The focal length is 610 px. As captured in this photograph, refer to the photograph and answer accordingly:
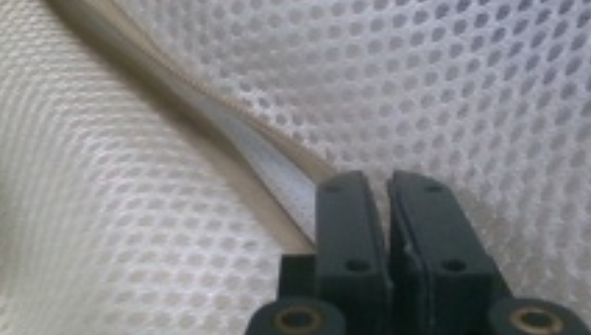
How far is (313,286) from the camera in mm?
81

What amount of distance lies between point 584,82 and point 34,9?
0.141 m

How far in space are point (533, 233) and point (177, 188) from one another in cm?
6.3

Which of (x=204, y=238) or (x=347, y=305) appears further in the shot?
(x=204, y=238)

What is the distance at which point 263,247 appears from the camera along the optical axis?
99mm

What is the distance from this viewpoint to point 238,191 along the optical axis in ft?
0.374

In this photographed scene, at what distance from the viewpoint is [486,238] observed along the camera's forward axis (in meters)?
0.091

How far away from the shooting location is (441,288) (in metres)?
0.072

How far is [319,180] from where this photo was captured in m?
0.106

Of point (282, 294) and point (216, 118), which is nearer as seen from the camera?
point (282, 294)

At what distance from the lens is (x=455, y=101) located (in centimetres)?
9.7

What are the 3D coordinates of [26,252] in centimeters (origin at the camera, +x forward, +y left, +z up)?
(11.5, 5.0, -1.6)

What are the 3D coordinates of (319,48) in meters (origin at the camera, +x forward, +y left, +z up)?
(0.113, -0.005, 0.022)

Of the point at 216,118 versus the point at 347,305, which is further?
the point at 216,118

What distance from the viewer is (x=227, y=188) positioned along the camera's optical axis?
11.4 centimetres

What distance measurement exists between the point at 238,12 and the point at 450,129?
0.053 m

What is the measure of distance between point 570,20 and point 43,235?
9.9 cm
